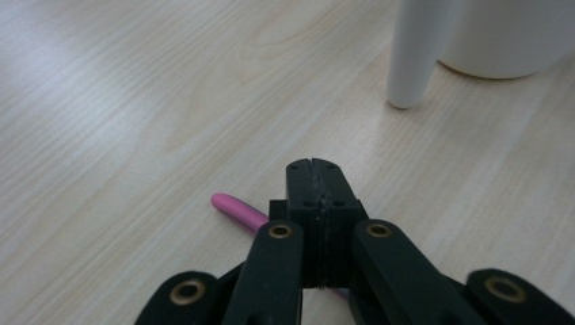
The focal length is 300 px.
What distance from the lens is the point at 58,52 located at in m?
0.23

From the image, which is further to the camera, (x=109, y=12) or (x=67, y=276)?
(x=109, y=12)

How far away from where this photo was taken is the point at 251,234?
0.427 feet

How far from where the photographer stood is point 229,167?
14.9cm

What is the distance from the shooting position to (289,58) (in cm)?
18.2

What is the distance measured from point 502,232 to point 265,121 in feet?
0.39

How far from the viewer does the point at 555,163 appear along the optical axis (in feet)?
0.41

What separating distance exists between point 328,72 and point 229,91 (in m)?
0.06

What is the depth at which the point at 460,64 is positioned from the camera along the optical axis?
0.487 feet

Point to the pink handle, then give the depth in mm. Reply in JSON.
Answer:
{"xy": [233, 209], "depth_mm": 129}

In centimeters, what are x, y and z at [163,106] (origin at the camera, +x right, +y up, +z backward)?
(-7.6, 3.4, -17.8)

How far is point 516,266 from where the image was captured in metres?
0.11

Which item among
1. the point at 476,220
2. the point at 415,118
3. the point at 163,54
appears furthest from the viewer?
the point at 163,54

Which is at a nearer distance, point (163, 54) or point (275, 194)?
point (275, 194)

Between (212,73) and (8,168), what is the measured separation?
13.2 cm

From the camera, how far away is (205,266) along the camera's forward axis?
12.7 cm

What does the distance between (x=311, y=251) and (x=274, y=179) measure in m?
0.07

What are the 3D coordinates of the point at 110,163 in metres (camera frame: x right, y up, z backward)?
(-0.098, 0.000, -0.163)
